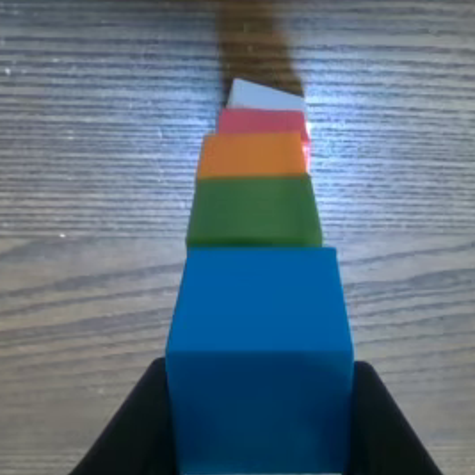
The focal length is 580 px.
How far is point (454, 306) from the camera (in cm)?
24.7
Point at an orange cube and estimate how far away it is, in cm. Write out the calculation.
Location: (255, 153)
Edge pixels: (201, 156), (302, 154)
Apparent size = sqrt((302 - 201)**2 + (156 - 154)**2) = 101 px
Real size ~ 2.4 cm
Depth = focal length * real size / apparent size = 580 * 2.4 / 101 = 13.8 cm
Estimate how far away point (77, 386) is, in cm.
26.3
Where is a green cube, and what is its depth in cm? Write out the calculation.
Location: (255, 210)
Edge pixels: (191, 211), (317, 211)
Apparent size = 317 - 191 = 126 px
Real size ~ 2.7 cm
Depth = focal length * real size / apparent size = 580 * 2.7 / 126 = 12.4 cm
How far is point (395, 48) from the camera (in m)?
0.195
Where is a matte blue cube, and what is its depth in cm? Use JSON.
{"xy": [258, 351], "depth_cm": 8.0}
